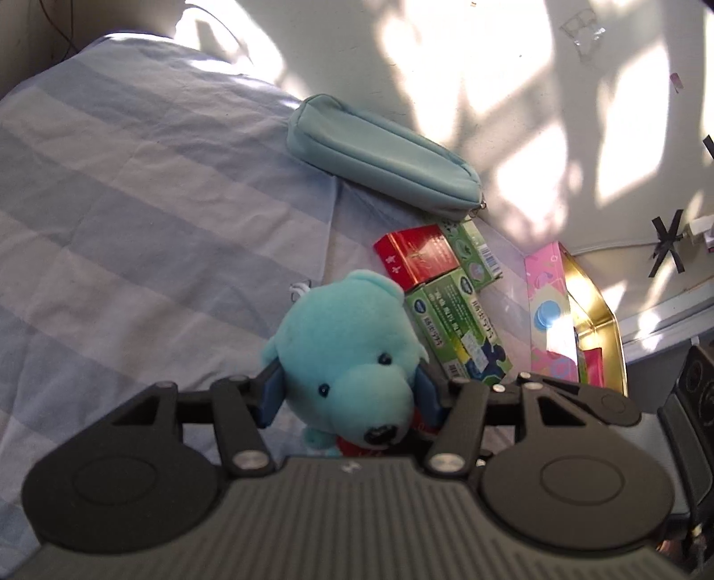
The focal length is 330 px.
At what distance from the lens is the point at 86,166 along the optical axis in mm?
193

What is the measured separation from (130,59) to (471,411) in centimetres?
43.6

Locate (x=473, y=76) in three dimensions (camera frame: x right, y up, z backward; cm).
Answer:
(14.1, 23.8, -30.4)

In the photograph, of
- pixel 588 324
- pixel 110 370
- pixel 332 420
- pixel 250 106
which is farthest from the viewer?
pixel 588 324

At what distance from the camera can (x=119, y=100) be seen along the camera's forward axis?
227 mm

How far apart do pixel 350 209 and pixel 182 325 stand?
19.7 centimetres

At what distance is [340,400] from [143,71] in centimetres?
37.8

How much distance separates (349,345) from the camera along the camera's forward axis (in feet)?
0.385

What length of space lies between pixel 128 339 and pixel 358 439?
0.523 ft

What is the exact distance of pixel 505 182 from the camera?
1.389ft

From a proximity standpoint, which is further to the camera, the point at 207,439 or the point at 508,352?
the point at 508,352

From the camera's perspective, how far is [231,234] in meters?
0.246

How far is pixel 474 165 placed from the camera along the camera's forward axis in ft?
1.359

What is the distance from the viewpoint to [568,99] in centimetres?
28.6

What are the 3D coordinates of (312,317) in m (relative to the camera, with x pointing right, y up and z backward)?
(-0.013, -0.011, -0.124)

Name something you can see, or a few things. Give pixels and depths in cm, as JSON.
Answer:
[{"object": "striped sheet", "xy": [133, 200], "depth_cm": 20.9}]

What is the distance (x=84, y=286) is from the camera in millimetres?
170

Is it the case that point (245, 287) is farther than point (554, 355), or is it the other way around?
point (554, 355)
